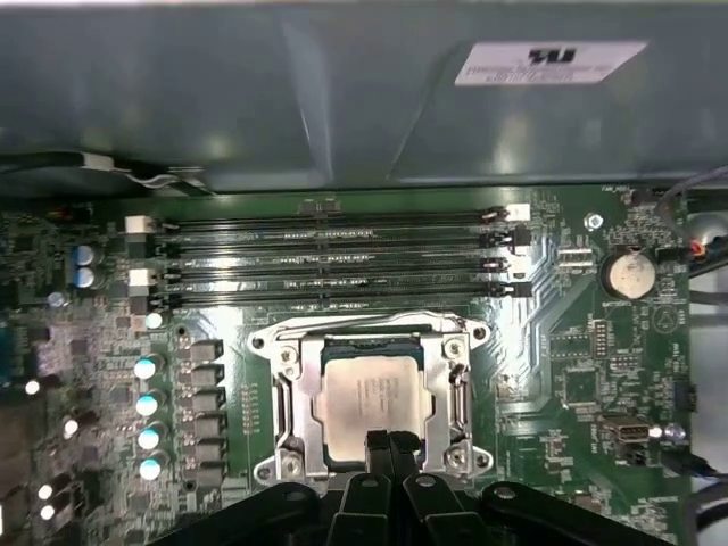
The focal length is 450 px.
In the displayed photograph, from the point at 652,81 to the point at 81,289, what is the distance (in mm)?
206

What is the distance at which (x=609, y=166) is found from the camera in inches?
6.89

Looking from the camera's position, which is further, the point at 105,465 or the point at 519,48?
the point at 105,465

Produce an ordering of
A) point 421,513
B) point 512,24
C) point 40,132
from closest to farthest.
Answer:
point 512,24, point 421,513, point 40,132

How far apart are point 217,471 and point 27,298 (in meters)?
0.107

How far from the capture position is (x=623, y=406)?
0.652 ft

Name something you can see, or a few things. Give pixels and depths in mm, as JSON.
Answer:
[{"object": "grey case wall", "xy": [342, 92], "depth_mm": 95}, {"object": "cpu cover", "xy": [298, 398], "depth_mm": 186}]

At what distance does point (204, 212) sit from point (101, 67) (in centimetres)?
10.5

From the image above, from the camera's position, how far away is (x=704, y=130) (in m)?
0.129

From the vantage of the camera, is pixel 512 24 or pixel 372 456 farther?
pixel 372 456

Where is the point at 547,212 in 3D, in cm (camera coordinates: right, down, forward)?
(8.1, -2.9, 19.5)

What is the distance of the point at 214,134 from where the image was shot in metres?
0.127

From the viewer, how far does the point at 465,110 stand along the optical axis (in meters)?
0.107

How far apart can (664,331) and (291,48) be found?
201mm

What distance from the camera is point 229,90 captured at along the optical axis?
9.6 cm

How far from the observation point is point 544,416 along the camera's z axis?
0.197 m

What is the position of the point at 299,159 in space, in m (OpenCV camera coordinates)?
(-0.021, -0.040, 0.154)

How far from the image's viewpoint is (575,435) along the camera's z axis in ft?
0.649
